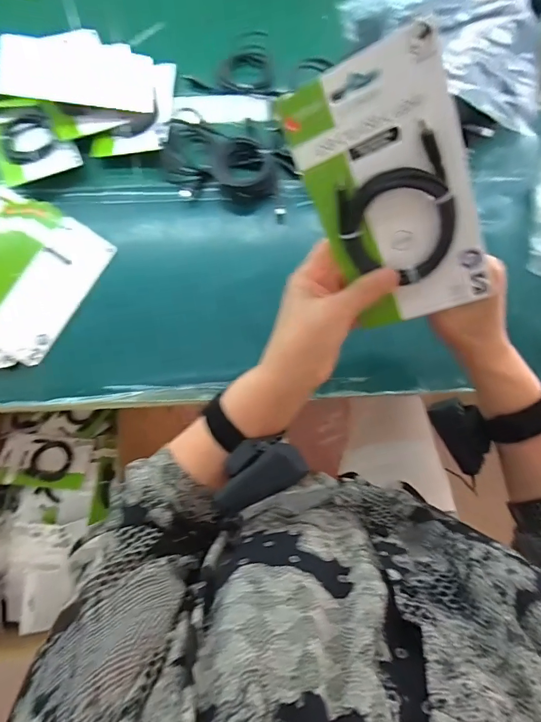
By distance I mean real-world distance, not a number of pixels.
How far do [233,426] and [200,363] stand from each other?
205 mm

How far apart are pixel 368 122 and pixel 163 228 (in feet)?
1.136

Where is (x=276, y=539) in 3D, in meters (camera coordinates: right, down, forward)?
(0.004, 0.125, 0.279)

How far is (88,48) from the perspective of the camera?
57.2 centimetres

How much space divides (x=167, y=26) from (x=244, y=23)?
143 mm

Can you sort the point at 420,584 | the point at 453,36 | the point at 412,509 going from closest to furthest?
the point at 420,584 < the point at 412,509 < the point at 453,36

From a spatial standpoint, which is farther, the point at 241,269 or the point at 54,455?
the point at 54,455

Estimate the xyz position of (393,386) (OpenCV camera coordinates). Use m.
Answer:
(0.173, 0.035, 0.562)

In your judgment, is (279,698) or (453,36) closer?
(279,698)

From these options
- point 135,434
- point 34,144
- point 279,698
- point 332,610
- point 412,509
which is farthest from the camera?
point 135,434

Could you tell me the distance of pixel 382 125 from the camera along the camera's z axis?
255 mm

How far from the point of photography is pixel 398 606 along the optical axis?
22.7 cm

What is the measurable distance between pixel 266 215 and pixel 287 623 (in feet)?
1.521

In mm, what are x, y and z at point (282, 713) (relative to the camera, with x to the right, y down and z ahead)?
(5, 151, 170)

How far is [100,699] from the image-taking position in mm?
186

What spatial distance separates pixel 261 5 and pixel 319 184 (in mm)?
693

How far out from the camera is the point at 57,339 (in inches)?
19.63

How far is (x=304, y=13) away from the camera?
2.355 ft

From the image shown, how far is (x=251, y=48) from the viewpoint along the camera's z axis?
594 millimetres

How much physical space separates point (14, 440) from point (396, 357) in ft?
2.517

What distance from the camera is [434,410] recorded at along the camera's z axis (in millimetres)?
391

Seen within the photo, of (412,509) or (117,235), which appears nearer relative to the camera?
(412,509)

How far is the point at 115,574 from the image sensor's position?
28.0cm
